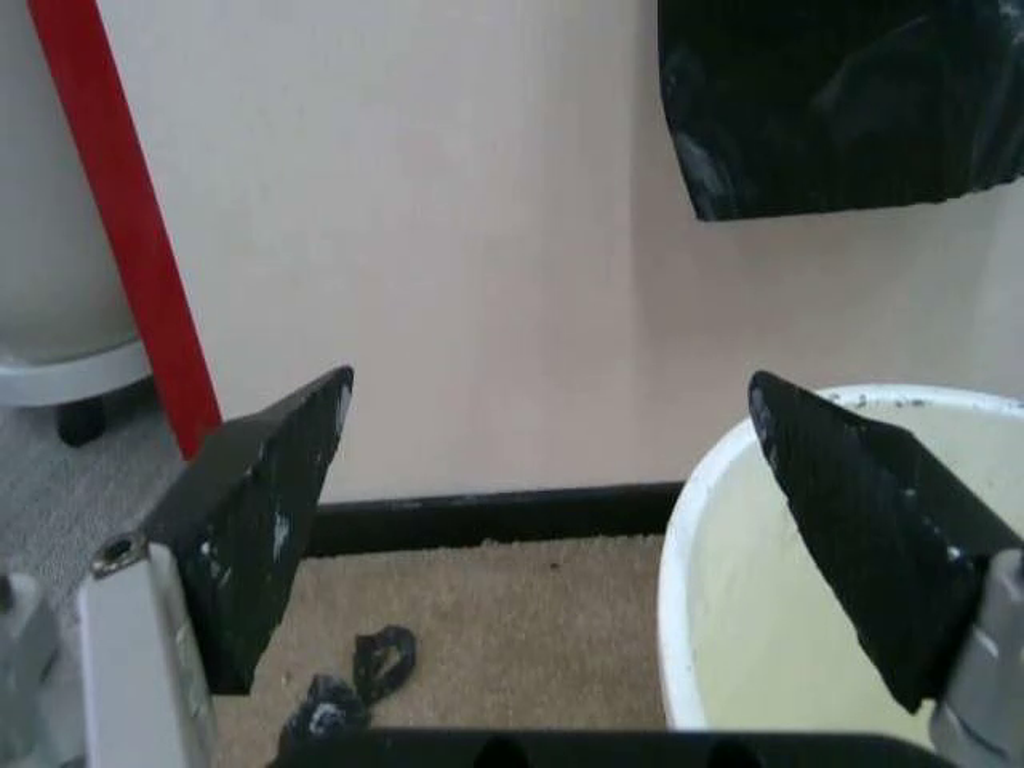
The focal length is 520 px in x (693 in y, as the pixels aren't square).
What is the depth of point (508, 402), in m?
0.511
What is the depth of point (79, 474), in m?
0.781
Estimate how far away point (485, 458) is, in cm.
53.8
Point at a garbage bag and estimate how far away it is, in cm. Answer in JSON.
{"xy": [808, 104], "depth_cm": 32.6}
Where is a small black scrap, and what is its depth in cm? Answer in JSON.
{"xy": [386, 655], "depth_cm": 48.8}
